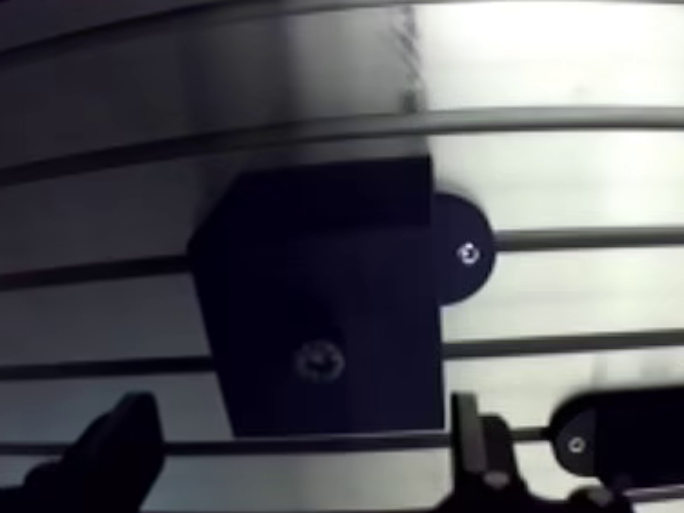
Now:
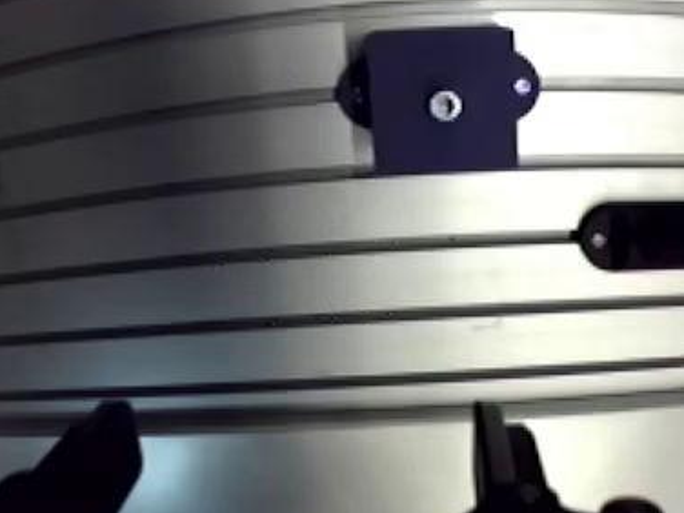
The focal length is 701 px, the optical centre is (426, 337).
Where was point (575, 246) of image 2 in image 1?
[547, 446]
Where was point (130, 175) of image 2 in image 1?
out of view
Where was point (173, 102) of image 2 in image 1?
[2, 271]
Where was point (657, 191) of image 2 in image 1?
[663, 375]
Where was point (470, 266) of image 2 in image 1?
[404, 469]
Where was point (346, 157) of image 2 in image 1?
hidden
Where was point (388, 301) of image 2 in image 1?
[302, 504]
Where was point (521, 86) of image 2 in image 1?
[466, 253]
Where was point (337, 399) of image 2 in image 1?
out of view
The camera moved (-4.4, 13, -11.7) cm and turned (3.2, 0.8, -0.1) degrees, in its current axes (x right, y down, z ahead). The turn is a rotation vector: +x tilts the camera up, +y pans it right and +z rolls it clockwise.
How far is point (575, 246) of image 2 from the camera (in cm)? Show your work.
Same point in image 1: (547, 446)
Lens distortion: small
Without the rotation = (547, 446) rotated by (-3.2, -0.8, 0.1) degrees = (538, 486)
Disparity in y = 486 − 246 = 240 px
Pixels from centre = 486 − 337 = 149 px
Depth = (focal length × move down − pixels from centre × move ahead) / disparity = (701 × 13 − 149 × (-11.7)) / 240 = (9113 − (-1743.3)) / 240 = 10856.3 / 240 = 45.2 cm
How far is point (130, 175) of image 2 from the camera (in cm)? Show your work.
Same point in image 1: out of view, so can't triangulate
Depth by eye ≈ 41.7 cm
